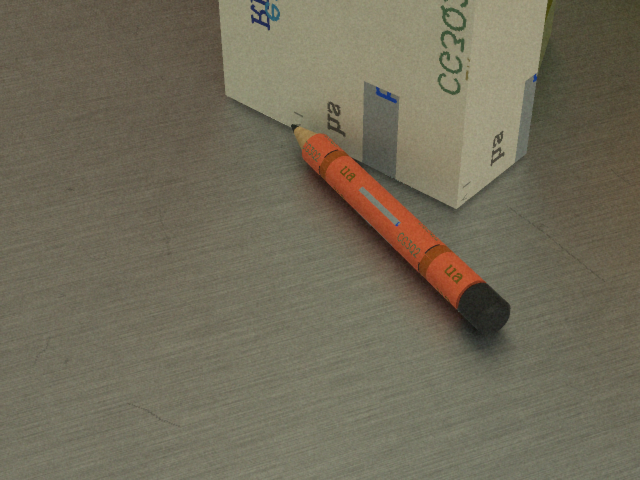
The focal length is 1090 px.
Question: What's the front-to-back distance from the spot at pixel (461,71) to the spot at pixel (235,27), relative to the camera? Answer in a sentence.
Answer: Along the viewing axis, the spot at pixel (235,27) lies beyond the spot at pixel (461,71) by 56 mm.

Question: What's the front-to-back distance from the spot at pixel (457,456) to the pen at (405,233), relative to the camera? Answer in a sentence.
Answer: Along the viewing axis, the pen at (405,233) lies beyond the spot at pixel (457,456) by 48 mm.

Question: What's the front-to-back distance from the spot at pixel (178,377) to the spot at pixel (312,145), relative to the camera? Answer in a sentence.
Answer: Along the viewing axis, the spot at pixel (312,145) lies beyond the spot at pixel (178,377) by 61 mm.

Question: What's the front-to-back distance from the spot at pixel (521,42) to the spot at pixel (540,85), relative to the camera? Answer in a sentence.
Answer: Along the viewing axis, the spot at pixel (540,85) lies beyond the spot at pixel (521,42) by 68 mm.

